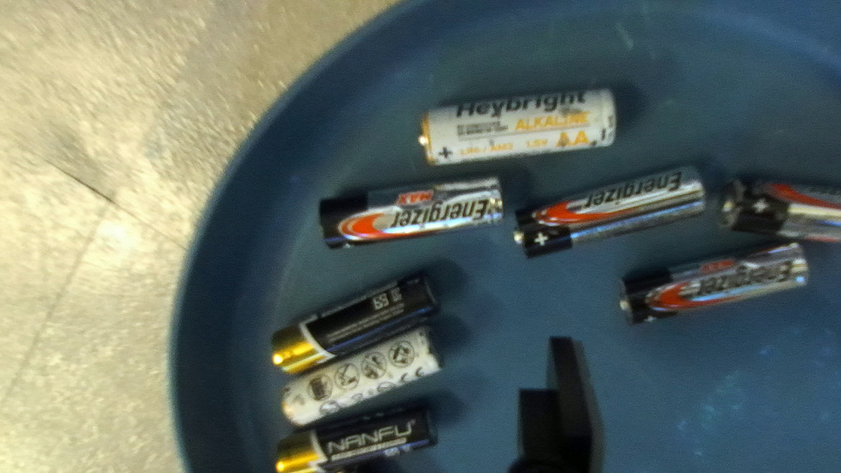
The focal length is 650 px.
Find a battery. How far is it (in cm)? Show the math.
Position in the image: (529, 124)
Edges: (419, 137), (615, 114)
Size in the image = √((615 - 419)² + (137 - 114)²) = 197 px
Physical size ≈ 4.9 cm
Depth = focal length × physical size / size in the image = 650 × 4.9 / 197 = 16.2 cm
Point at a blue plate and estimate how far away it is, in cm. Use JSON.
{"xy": [766, 395], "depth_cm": 20.7}
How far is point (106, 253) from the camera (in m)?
0.191
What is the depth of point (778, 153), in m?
0.177
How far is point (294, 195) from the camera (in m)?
0.177
